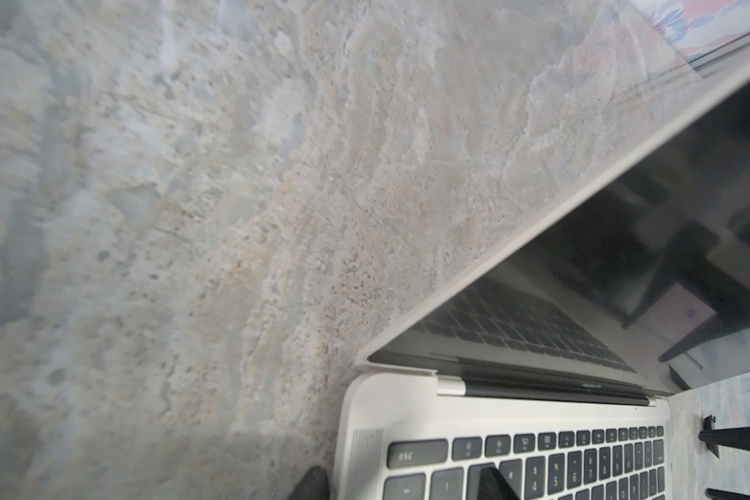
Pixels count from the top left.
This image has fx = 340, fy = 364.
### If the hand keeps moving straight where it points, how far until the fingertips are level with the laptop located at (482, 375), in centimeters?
Approx. 4.0 cm

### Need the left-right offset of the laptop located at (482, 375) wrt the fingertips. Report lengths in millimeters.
Right by 29 mm

